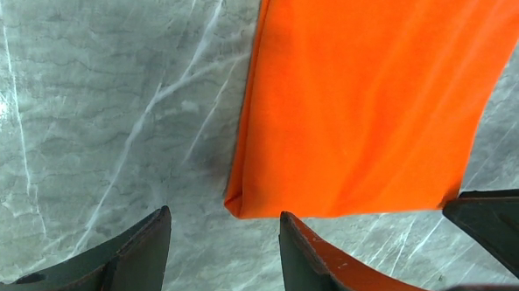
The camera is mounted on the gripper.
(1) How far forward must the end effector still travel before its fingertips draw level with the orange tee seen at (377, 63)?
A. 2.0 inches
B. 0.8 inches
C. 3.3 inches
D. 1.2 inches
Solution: C
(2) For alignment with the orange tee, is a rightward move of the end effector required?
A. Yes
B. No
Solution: A
